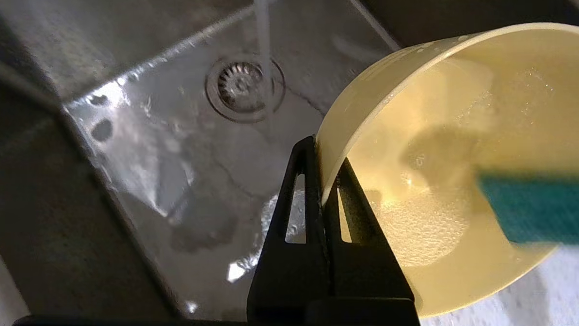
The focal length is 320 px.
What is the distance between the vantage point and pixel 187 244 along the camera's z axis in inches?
14.07

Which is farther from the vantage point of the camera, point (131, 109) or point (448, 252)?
point (131, 109)

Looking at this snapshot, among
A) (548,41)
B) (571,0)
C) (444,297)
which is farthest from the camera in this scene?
(571,0)

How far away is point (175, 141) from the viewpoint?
0.376 meters

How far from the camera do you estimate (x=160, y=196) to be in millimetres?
362

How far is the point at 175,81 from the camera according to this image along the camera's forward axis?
0.386 metres

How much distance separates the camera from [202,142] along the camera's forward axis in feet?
1.249

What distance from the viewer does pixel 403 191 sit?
167 millimetres

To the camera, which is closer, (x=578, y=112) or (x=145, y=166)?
(x=578, y=112)

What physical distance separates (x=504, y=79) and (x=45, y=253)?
0.309 meters

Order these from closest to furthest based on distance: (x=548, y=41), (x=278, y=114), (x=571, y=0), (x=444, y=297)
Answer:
(x=548, y=41) < (x=444, y=297) < (x=571, y=0) < (x=278, y=114)

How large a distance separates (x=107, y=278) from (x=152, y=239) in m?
0.075

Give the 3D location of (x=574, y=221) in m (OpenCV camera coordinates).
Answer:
(0.114, 0.023, 0.126)

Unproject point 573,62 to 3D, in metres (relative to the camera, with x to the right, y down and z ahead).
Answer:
(0.094, -0.033, 0.105)

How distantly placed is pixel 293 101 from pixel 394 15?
6.85 inches

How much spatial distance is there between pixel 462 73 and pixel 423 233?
80mm

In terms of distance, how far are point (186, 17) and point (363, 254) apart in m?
0.370

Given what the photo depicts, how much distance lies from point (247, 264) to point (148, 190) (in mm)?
143

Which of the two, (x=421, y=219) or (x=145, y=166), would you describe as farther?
(x=145, y=166)

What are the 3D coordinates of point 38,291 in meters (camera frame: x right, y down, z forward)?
(-0.170, 0.087, 0.208)

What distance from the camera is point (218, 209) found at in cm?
37.0

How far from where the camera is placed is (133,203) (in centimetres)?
35.6

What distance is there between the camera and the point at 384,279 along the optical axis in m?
0.074
